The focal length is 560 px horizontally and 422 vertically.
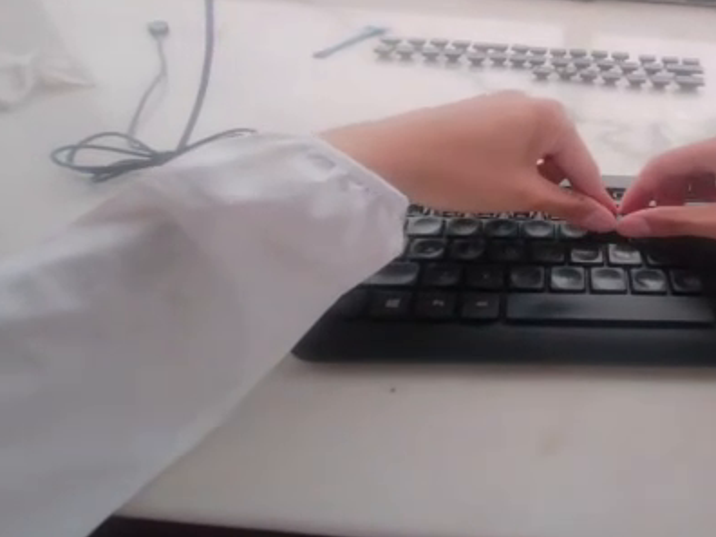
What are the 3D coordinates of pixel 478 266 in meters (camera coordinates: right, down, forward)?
(0.054, 0.002, 0.272)

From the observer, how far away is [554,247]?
0.27 metres

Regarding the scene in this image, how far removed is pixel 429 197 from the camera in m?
0.23

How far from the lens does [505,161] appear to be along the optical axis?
228 mm

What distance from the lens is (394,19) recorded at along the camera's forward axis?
0.59 meters

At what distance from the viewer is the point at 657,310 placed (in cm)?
23.6

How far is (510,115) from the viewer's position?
0.22 metres

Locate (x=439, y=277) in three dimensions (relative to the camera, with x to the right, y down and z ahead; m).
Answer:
(0.036, 0.007, 0.272)

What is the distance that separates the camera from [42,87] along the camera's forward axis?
49.7cm

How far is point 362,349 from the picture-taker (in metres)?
0.27

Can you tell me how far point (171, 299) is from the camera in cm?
21.6

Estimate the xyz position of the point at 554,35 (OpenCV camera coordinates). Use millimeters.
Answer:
(187, -314, 515)
